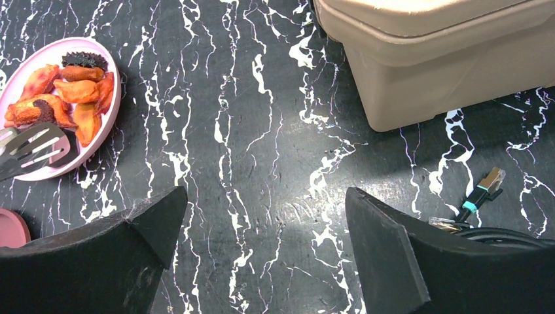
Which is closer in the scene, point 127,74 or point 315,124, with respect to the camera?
point 315,124

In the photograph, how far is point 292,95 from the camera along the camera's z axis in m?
0.311

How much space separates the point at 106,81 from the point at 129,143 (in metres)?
0.086

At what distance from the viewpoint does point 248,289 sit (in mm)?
270

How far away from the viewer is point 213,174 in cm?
31.0

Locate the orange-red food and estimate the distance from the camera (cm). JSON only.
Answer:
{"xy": [76, 91], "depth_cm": 34.9}

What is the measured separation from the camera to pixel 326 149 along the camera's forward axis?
0.286m

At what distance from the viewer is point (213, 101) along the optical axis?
0.335 metres

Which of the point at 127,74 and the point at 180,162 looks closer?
the point at 180,162

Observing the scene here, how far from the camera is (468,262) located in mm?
55

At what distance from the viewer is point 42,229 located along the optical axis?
1.141 feet

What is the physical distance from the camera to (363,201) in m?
0.119

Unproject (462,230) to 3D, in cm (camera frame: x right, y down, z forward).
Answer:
(14.1, 5.4, 21.5)

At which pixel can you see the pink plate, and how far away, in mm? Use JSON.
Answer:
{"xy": [112, 112], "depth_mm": 337}

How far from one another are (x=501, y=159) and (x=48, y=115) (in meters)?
0.509

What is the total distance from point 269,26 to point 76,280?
0.337 m

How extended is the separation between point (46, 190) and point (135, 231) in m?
0.365

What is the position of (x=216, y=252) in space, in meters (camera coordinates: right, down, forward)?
(-0.062, 0.094, 0.286)

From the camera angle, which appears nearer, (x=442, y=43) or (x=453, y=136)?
(x=442, y=43)
